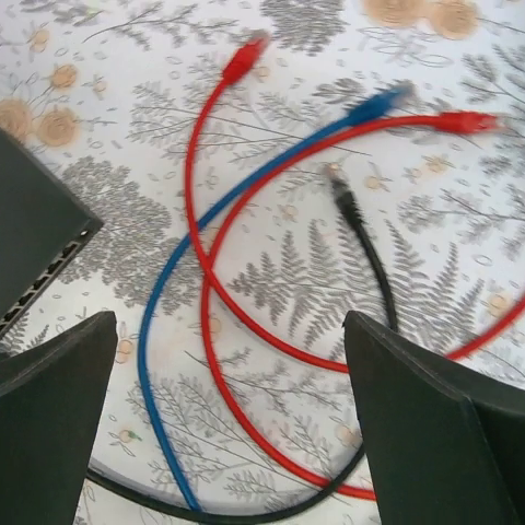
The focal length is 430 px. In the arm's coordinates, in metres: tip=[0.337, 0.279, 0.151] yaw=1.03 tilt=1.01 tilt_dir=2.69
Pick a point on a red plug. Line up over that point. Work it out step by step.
Red plug: pixel (251, 51)
Where the gripper would land: (259, 324)
Gap right in the image ~ -0.004 m
Gap up in the image ~ 0.182 m
Image right, in the arm's axes = (cos(yaw), sin(yaw)) = (cos(1.03), sin(1.03)) = (0.515, 0.857)
Image up, in the arm's axes = (-sin(yaw), cos(yaw)) = (-0.857, 0.515)
Move = gap right * image right + gap up * image up = -0.004 * (0.515, 0.857) + 0.182 * (-0.857, 0.515) = (-0.158, 0.090) m
Target = tip + move = (0.337, 0.279) + (-0.158, 0.090) = (0.179, 0.369) m
Length of the move = sqrt((-0.158)**2 + 0.090**2) = 0.182 m
Lined up before the move (within 0.02 m)? 0.182 >= 0.02, so no
